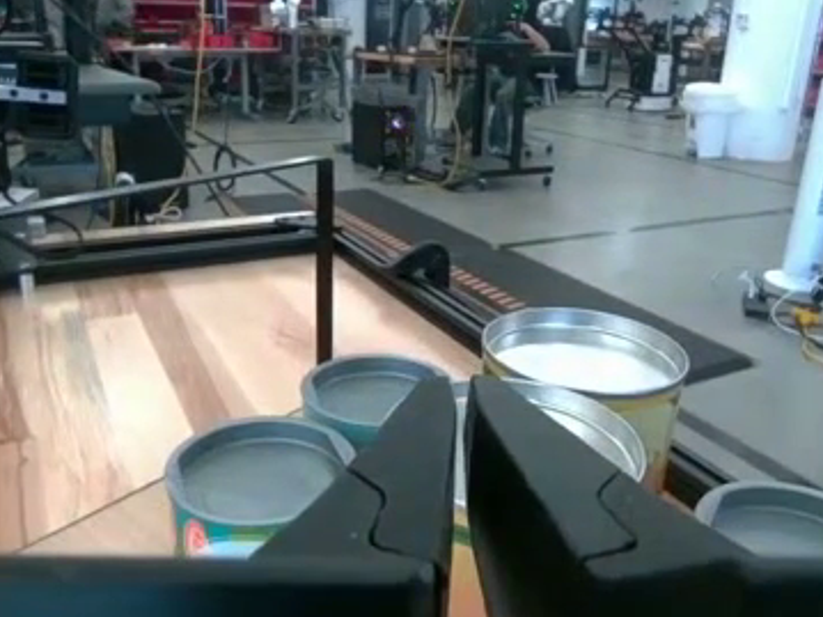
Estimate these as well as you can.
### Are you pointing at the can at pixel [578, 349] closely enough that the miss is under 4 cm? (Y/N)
N

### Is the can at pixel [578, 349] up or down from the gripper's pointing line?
down

